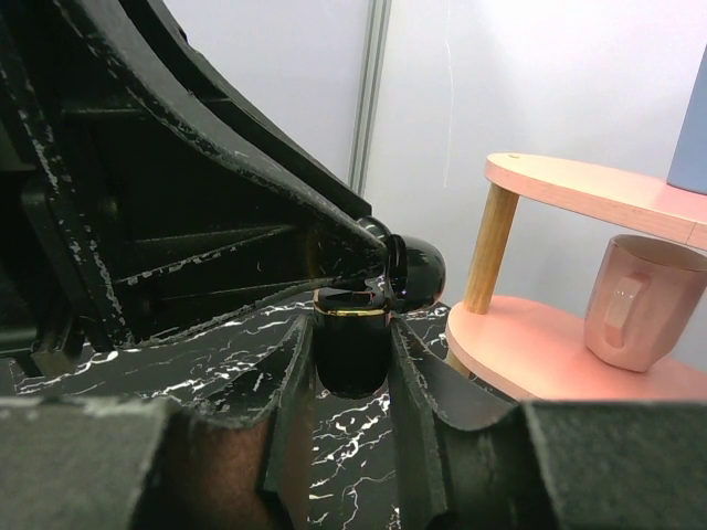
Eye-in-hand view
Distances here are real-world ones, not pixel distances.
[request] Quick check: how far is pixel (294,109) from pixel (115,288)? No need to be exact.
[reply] approximately 31 inches
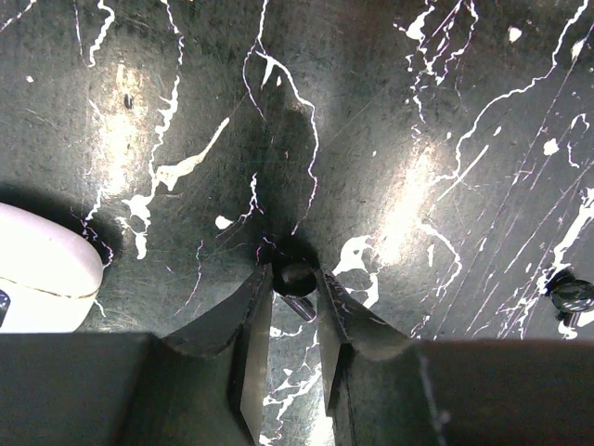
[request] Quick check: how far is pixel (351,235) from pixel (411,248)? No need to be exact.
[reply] approximately 1 inch
